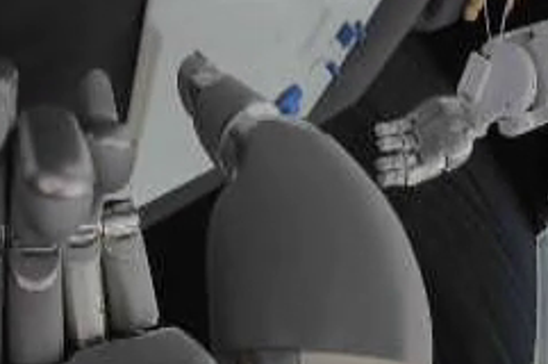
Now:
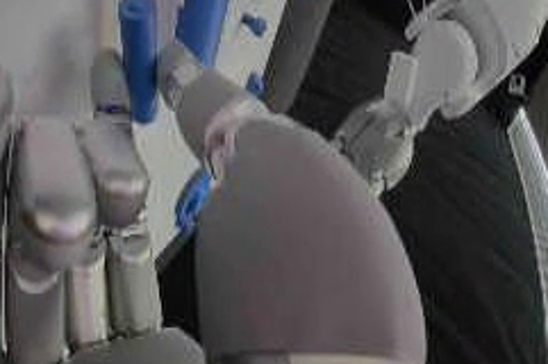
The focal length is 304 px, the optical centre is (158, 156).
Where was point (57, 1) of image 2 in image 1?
out of view
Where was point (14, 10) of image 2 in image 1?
out of view
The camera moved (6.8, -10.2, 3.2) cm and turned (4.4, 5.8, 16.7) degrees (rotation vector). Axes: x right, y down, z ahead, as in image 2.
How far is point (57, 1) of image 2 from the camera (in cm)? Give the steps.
Match in image 1: out of view, so can't triangulate
Depth by eye ≈ 11.1 cm
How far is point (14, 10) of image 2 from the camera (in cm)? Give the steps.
Match in image 1: out of view, so can't triangulate
Depth by eye ≈ 9.9 cm
